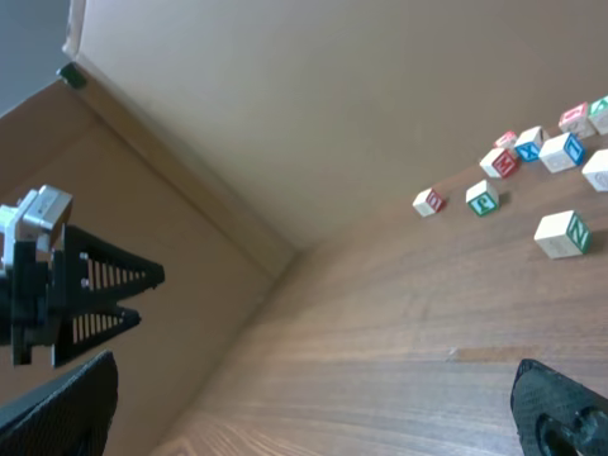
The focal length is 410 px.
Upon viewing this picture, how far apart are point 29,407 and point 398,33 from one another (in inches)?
25.16

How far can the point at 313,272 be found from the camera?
937 mm

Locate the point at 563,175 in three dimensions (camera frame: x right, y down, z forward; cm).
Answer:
(30.0, -6.1, 46.4)

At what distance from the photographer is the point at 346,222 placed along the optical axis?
969mm

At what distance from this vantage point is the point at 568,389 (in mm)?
75

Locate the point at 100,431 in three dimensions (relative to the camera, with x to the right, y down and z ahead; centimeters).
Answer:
(-4.4, 4.4, 8.9)

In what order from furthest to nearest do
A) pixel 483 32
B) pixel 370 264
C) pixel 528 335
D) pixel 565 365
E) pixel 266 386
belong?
pixel 370 264, pixel 266 386, pixel 483 32, pixel 528 335, pixel 565 365

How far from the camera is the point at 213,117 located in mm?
956

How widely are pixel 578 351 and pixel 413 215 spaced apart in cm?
44.9

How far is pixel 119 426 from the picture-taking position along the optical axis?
879mm

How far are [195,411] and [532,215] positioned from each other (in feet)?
2.403

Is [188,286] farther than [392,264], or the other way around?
[188,286]

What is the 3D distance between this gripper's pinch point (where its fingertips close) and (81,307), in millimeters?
264

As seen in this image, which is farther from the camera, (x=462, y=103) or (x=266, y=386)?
(x=266, y=386)

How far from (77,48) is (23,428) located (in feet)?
3.985

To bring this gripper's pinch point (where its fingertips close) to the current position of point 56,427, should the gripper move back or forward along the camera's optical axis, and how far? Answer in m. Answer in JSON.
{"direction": "back", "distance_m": 0.020}

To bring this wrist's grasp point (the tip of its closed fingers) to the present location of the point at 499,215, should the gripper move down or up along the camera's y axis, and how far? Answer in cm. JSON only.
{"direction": "up", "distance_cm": 5.0}

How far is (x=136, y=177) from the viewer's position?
105.2cm

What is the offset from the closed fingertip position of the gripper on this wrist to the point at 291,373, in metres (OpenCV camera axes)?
(-0.021, 0.189, 0.540)

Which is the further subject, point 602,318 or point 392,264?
point 392,264

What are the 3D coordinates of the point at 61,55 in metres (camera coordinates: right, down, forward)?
(-0.618, -0.441, 1.055)

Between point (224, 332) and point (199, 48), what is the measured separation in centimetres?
65.4

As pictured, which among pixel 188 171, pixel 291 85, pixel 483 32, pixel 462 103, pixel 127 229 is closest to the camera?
pixel 483 32

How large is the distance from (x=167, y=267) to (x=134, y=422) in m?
0.347

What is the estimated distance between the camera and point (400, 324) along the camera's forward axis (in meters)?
0.500

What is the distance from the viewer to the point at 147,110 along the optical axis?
1074 millimetres

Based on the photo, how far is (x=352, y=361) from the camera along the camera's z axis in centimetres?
52.4
